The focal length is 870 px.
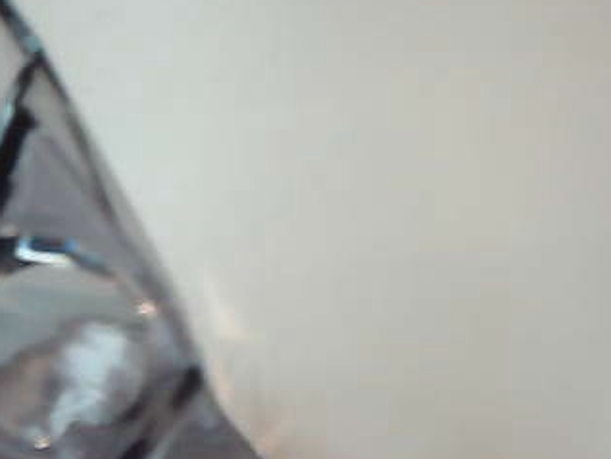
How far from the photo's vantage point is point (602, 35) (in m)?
0.233

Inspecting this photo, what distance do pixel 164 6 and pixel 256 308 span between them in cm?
11.7

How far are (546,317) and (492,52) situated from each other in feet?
0.265

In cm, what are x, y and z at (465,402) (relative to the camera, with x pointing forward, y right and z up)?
(18.2, 3.3, -3.6)

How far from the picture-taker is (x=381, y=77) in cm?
24.0

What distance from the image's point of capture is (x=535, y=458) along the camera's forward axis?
17.2 centimetres

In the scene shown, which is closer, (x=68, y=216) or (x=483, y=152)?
(x=68, y=216)

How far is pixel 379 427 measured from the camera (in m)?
0.182

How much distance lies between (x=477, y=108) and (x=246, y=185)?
62mm

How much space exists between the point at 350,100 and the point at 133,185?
0.063 m

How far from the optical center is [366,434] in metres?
0.181

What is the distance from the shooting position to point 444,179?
0.216m

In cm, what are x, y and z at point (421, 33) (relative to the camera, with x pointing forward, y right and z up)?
(24.7, 3.2, 5.3)

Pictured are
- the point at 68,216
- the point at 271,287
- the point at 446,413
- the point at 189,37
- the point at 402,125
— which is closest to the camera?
the point at 68,216

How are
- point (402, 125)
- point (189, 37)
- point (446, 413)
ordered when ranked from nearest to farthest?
1. point (446, 413)
2. point (402, 125)
3. point (189, 37)

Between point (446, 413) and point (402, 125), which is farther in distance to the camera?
point (402, 125)

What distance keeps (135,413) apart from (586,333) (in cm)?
11.9

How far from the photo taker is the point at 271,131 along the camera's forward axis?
9.32 inches

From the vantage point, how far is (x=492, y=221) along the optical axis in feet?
0.677

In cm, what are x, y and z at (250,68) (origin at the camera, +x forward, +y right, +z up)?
(25.3, -1.6, 4.6)

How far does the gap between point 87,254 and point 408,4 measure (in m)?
0.175

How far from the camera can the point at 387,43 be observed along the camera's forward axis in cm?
24.7
